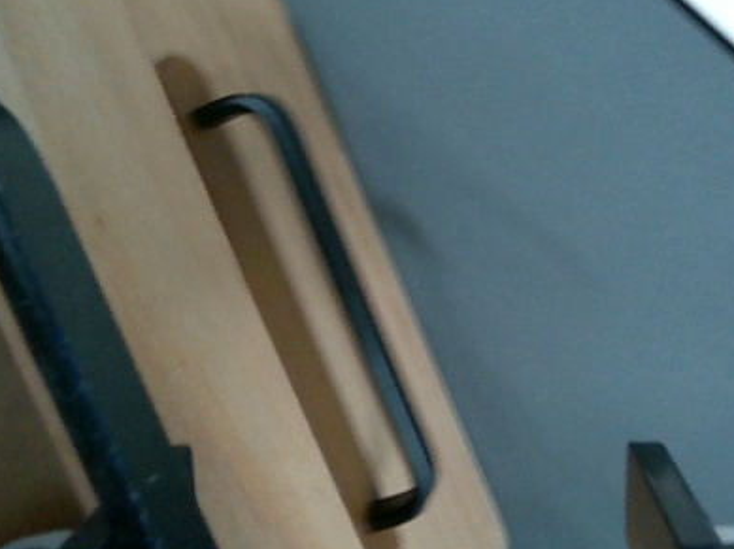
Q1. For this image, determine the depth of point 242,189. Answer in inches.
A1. about 10.7 inches

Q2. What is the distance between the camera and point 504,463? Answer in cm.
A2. about 40.9 centimetres

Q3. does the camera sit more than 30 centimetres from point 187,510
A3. no

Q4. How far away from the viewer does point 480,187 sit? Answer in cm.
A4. about 37.0 centimetres

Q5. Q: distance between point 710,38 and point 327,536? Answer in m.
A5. about 0.267 metres

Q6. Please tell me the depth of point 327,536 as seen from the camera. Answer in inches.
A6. about 9.9 inches

